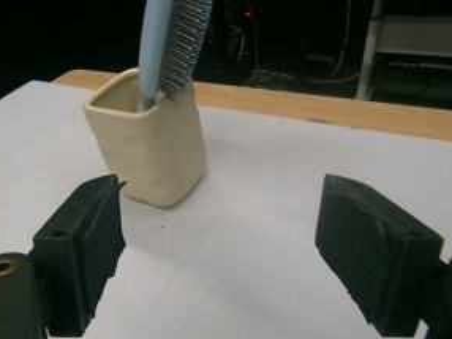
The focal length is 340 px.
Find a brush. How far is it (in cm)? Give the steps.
Pixel: (174, 18)
Edges: (139, 51), (197, 59)
Size in pixels = √((197 − 139)² + (59 − 51)²) = 59 px
Actual size ≈ 4.4 cm
Depth = focal length × actual size ÷ size in pixels = 340 × 4.4 ÷ 59 = 25.4 cm
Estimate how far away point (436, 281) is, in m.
0.070
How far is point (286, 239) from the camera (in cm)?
28.5
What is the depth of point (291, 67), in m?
1.786
